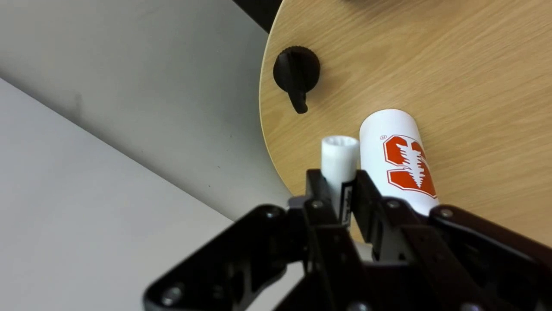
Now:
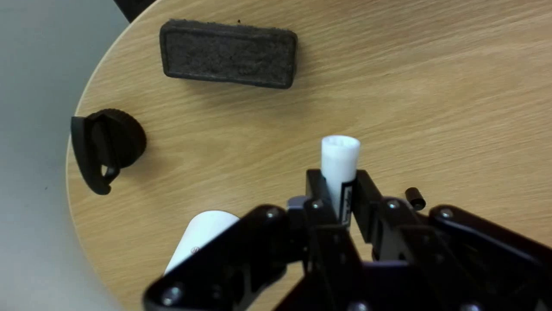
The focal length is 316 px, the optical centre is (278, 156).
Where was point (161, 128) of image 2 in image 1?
[331, 51]
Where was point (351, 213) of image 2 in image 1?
on the gripper
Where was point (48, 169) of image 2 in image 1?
[226, 122]
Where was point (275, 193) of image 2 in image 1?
[435, 79]
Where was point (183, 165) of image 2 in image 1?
[351, 77]
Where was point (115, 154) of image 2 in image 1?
[304, 80]
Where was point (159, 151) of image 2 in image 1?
[331, 71]
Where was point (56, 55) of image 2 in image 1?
[194, 36]
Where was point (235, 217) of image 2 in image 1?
[401, 111]
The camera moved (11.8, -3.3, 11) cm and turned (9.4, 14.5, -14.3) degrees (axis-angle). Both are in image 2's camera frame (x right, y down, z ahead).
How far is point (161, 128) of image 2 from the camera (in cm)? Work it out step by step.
Same point in image 1: (331, 51)
Lens distortion: small
Without the rotation = (331, 51) rotated by (-9.4, -14.5, 14.3) degrees = (267, 113)
Parallax in x = 267 − 161 = 106 px
Pixels from centre = 267 − 278 = -11 px
Depth = (focal length × move right − pixels from centre × move ahead) / parallax = (316 × 11.8 − (-11) × 11) / 106 = (3728.8 − (-121)) / 106 = 3849.8 / 106 = 36.3 cm
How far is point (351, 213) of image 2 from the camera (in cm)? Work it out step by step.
Same point in image 1: it moves with the camera, so can't triangulate
Depth by eye ≈ 16.2 cm
